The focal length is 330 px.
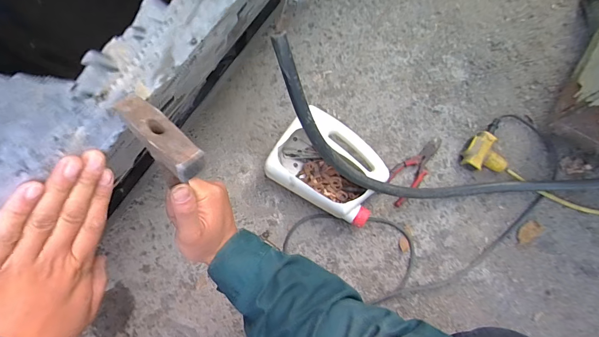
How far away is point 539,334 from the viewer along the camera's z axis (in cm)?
65.6

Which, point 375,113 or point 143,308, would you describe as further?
point 375,113

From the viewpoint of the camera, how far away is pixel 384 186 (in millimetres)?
629

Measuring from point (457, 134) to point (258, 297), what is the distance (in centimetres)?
60.2

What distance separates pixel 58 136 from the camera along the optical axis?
0.252m

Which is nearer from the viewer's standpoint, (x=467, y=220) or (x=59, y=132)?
(x=59, y=132)

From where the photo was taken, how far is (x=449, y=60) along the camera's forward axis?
791 mm

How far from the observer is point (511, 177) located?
71.5 centimetres

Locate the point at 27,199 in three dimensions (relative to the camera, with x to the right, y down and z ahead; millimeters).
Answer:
(-199, 22, 242)

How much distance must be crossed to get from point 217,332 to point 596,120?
0.807m

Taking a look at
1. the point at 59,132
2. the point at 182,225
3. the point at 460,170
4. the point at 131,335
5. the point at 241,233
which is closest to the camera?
the point at 59,132

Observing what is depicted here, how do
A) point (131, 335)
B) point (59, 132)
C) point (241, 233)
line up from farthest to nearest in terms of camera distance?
point (131, 335)
point (241, 233)
point (59, 132)

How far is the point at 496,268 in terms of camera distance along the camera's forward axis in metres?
0.687

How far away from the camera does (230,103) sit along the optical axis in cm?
77.4

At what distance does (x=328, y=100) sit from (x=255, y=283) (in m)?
0.510

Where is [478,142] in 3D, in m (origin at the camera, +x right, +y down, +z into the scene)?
(0.385, -0.056, 0.708)

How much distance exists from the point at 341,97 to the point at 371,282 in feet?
1.366

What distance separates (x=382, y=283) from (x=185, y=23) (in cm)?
59.1

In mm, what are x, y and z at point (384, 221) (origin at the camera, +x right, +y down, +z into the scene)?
(181, 114, 703)

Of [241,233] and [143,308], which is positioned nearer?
[241,233]

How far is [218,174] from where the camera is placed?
742 mm

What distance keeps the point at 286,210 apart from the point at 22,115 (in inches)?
20.95

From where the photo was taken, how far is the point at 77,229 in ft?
0.913
